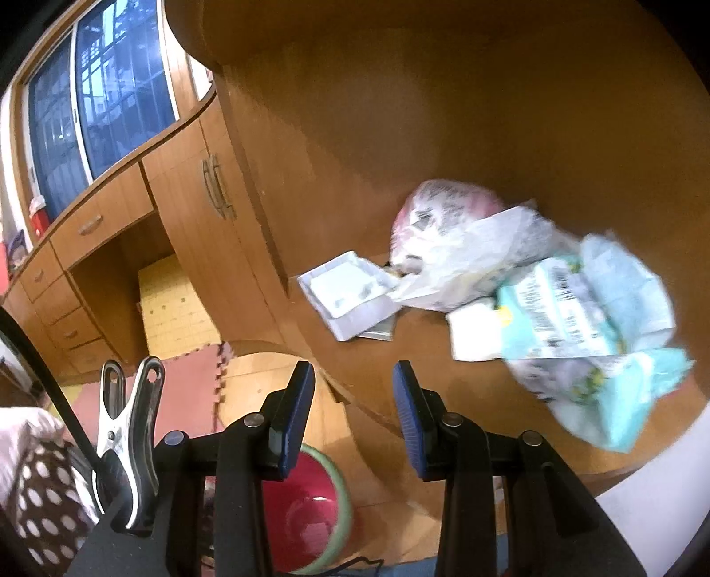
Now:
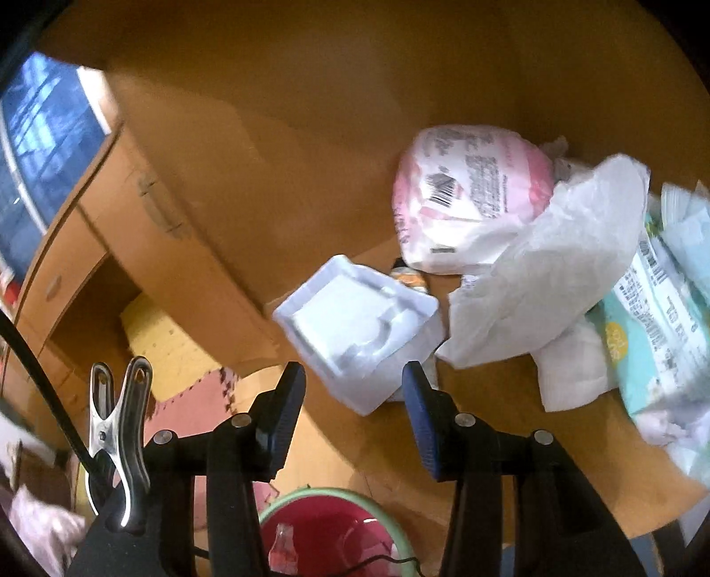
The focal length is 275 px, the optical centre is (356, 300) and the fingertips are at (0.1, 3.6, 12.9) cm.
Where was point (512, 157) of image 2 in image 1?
[475, 207]
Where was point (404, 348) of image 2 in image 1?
[374, 300]
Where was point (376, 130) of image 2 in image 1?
[395, 175]
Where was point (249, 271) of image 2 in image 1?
[285, 250]
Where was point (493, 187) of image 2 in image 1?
[454, 223]
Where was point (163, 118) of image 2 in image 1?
[253, 127]
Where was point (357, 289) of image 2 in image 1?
[356, 270]
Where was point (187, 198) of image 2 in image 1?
[258, 188]
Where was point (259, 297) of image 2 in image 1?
[287, 269]
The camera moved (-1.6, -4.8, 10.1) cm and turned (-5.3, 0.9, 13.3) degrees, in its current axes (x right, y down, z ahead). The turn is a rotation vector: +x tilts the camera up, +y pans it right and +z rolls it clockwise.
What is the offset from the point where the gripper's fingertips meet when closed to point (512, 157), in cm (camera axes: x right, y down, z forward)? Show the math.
In image 1: (475, 207)
Lens distortion: too large to triangulate
Estimated depth ≈ 14.8 cm
Right of the camera ≈ 10.8 cm
Down from the camera ≈ -9.9 cm
Offset = (right, down, depth) - fingertips = (10.8, -9.9, 14.8) - (0.1, 3.6, 12.9) = (10.7, -13.5, 1.9) cm
Between the fingers? no
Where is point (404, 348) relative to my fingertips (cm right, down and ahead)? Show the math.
In image 1: (374, 300)
Lens distortion: small
With the camera's turn undone = (374, 300) rotated by (5.3, -0.9, -13.3) degrees = (366, 271)
Disparity in y = 271 - 348 = -77 px
Pixels from centre = 271 - 300 = -29 px
Depth = (focal length × move down - pixels from centre × move ahead) / disparity = (275 × (-4.8) - (-29) × 10.1) / (-77) = (-1320 - (-292.9)) / (-77) = -1027.1 / (-77) = 13.3 cm
Right of the camera = (x - centre x) × depth / focal length = (404 - 356) × 13.3 / 275 = 2.3 cm
Down from the camera = (y - centre y) × depth / focal length = (348 - 300) × 13.3 / 275 = 2.3 cm
Offset = (right, down, depth) - fingertips = (2.3, 2.3, 13.3) - (0.1, 3.6, 12.9) = (2.2, -1.3, 0.4) cm
Between the fingers? maybe
